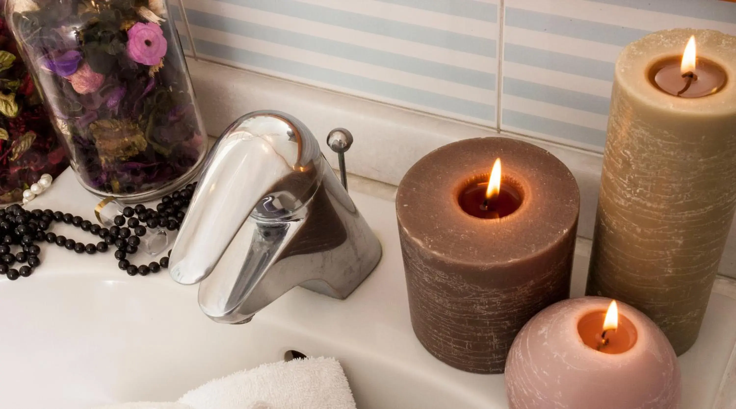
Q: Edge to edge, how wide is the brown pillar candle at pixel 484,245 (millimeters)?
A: 94 mm
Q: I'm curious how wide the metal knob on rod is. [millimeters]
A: 12 mm
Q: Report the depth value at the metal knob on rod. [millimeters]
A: 665 mm
